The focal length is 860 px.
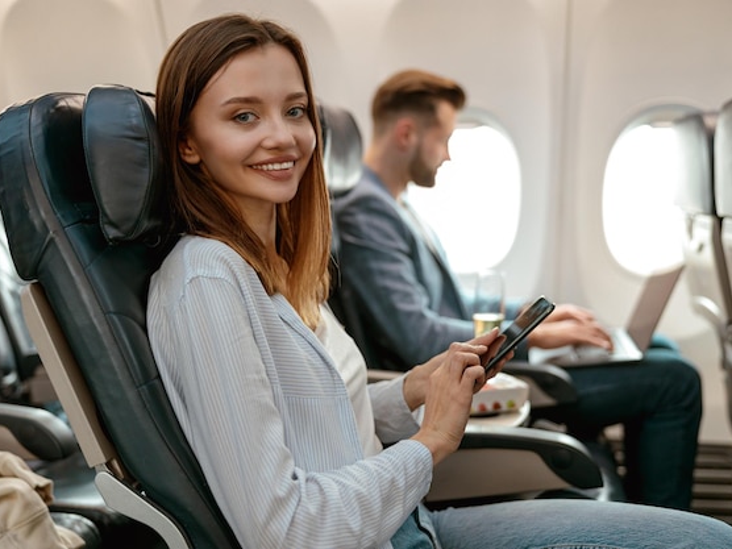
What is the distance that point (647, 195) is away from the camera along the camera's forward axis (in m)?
4.10

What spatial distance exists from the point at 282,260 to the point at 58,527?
0.72 meters

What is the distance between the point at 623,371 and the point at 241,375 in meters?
1.94

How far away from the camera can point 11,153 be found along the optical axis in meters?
1.20

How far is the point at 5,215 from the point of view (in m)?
1.23

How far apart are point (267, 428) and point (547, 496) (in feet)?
3.56

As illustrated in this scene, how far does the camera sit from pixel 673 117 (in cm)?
388

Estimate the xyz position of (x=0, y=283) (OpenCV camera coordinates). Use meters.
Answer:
(-1.19, 0.03, 2.81)

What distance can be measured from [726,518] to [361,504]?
7.87 ft

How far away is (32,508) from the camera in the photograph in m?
1.45

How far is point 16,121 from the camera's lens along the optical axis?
3.95 ft

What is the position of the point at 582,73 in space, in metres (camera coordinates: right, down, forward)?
(0.97, -0.90, 3.83)

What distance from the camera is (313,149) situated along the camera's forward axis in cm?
144

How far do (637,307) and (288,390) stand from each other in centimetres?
198

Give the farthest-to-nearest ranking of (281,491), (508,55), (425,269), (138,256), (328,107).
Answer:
(508,55)
(425,269)
(328,107)
(138,256)
(281,491)

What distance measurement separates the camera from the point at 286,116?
4.36ft

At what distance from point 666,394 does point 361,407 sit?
1637 mm

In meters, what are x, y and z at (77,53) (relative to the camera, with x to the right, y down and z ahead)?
(-1.42, -1.09, 4.24)

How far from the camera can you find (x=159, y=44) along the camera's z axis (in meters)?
4.11

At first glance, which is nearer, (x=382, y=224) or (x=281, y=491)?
(x=281, y=491)

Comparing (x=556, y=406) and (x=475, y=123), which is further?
(x=475, y=123)

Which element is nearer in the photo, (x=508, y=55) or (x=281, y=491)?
(x=281, y=491)

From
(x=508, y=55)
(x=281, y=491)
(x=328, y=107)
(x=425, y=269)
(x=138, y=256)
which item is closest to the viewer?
(x=281, y=491)
